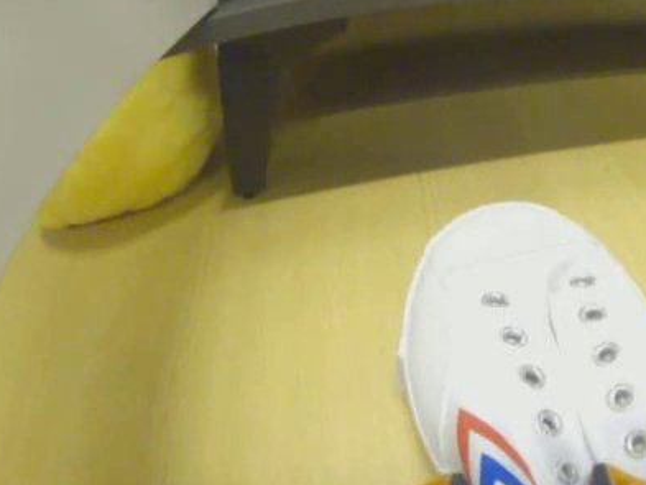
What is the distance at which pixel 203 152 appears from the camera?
344 mm

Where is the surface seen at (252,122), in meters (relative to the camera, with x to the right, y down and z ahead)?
(-0.045, -0.077, 0.302)

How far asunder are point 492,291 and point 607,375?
52 mm

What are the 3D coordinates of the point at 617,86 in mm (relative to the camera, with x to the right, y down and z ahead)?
(209, -136, 329)

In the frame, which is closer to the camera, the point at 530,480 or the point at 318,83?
the point at 530,480

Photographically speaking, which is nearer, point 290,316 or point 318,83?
point 290,316

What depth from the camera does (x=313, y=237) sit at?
0.286 metres

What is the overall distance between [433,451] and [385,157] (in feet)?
0.726

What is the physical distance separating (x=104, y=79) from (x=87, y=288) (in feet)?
0.646

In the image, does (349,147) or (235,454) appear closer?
(235,454)

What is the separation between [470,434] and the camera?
13.4 cm

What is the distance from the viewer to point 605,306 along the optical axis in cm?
15.3

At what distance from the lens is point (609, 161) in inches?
10.51

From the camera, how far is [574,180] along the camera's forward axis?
0.862ft

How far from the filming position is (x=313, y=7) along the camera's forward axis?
22.4 centimetres

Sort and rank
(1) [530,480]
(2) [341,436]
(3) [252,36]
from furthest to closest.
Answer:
(3) [252,36], (2) [341,436], (1) [530,480]

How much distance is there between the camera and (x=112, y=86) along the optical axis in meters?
0.160

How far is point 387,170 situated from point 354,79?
149mm

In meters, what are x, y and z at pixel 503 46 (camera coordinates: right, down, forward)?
(0.146, -0.197, 0.413)

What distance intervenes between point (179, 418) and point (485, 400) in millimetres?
147

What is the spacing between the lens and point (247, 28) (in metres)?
0.232

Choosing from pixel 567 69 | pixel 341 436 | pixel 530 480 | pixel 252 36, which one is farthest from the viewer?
pixel 567 69

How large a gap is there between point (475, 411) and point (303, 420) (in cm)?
9.0
